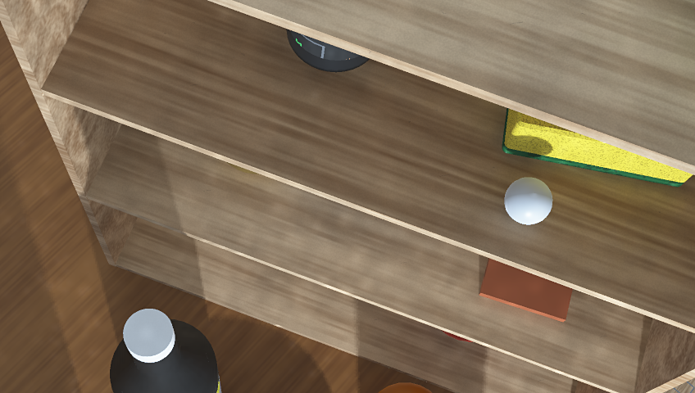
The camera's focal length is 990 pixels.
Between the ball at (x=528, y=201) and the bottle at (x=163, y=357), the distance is 24.3 cm.
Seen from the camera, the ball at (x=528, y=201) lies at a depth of 56.6 cm.
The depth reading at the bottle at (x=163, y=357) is 61.2 cm.
